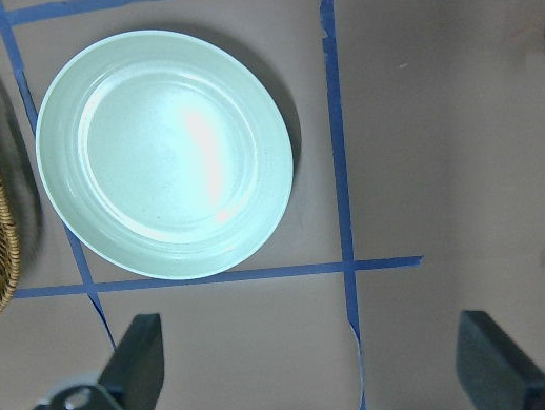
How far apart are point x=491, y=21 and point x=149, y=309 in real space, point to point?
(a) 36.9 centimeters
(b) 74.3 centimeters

a

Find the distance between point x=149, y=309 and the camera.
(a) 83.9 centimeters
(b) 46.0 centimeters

b

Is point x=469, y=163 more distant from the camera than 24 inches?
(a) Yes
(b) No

b

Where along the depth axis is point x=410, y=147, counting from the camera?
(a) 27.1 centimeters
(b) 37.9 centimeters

b

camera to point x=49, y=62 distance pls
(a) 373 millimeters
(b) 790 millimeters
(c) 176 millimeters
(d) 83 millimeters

a

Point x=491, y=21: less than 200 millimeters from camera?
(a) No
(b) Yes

a

